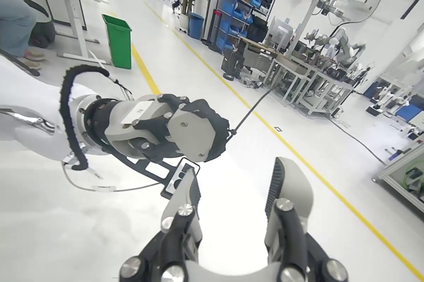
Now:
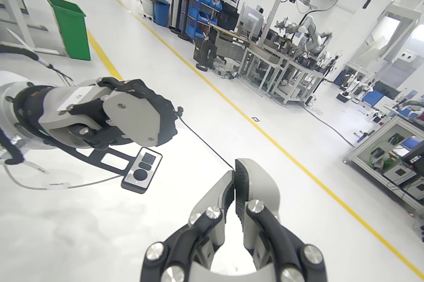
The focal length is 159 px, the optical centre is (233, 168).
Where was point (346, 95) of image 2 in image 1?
[377, 109]
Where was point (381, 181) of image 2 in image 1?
[418, 206]
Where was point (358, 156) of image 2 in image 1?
[391, 175]
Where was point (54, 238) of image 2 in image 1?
[92, 236]
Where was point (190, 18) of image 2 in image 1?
[221, 31]
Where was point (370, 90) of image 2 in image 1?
[406, 104]
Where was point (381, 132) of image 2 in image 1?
[420, 150]
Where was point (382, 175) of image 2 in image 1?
[419, 199]
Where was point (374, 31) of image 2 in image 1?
[413, 42]
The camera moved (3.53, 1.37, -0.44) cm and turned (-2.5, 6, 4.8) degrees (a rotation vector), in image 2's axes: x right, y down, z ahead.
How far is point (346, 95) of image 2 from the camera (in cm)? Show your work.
In image 1: (377, 109)
Lens distortion: small
With the camera's turn undone = (377, 109) rotated by (2.5, -6, -4.8) degrees = (346, 96)
Disparity in y = 96 - 95 = 1 px, too small to triangulate
Depth ≈ 610.3 cm
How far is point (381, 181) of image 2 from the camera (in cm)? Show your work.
In image 1: (418, 206)
Lens distortion: small
With the camera's turn undone = (418, 206) rotated by (2.5, -6, -4.8) degrees = (384, 182)
Disparity in x = 384 - 381 = 3 px, too small to triangulate
Depth ≈ 255.8 cm
